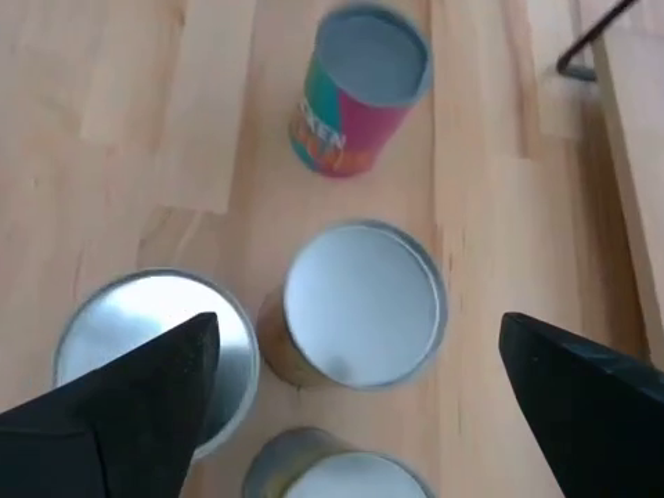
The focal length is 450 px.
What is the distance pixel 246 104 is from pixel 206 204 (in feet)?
0.25

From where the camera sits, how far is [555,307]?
0.32 meters

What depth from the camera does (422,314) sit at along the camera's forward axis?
18.4cm

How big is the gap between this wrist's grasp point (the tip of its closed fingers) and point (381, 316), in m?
0.07

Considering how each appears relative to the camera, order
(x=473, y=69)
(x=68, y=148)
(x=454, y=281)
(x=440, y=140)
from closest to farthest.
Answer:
(x=68, y=148)
(x=454, y=281)
(x=440, y=140)
(x=473, y=69)

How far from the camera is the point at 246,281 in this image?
267 mm

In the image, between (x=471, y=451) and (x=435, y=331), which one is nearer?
(x=435, y=331)

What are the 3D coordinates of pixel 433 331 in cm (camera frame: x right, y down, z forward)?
(4.1, 3.4, 18.3)

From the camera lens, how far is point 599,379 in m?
0.07

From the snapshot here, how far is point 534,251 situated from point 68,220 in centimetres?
30.5

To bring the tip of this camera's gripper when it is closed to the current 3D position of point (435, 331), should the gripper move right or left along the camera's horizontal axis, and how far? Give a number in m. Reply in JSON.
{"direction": "right", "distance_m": 0.033}

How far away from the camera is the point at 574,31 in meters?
0.41

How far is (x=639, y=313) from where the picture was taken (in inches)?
13.04

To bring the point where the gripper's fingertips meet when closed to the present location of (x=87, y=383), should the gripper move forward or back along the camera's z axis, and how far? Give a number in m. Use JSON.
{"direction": "back", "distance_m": 0.041}

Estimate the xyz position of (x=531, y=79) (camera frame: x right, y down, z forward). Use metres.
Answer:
(0.166, -0.141, 0.374)

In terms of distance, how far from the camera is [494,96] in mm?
359

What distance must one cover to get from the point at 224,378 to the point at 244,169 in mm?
164

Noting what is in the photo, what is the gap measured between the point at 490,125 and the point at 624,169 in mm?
97

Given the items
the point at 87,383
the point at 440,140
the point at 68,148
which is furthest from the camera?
the point at 440,140

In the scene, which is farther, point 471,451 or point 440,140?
point 440,140

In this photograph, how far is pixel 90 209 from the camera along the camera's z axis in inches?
10.09

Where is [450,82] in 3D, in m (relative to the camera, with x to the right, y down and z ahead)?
(0.092, -0.130, 0.352)

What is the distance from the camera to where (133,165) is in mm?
270

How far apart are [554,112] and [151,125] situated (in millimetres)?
311

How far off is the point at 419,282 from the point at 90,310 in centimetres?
12.5

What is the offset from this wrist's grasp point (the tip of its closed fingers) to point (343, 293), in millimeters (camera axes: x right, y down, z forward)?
(-4, -1, 71)

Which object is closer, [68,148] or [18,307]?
[18,307]
